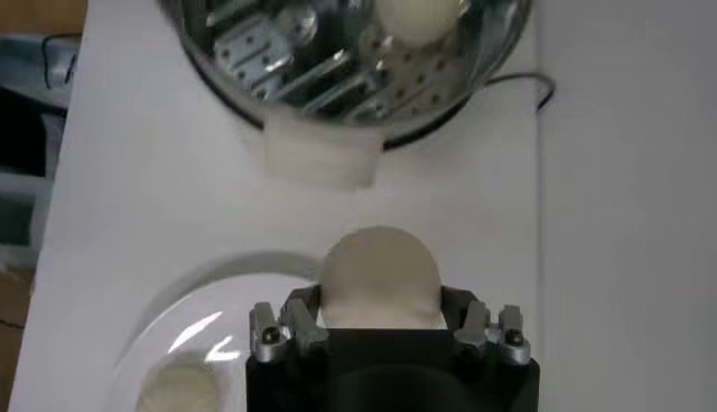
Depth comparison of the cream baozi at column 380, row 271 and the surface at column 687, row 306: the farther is the surface at column 687, row 306.
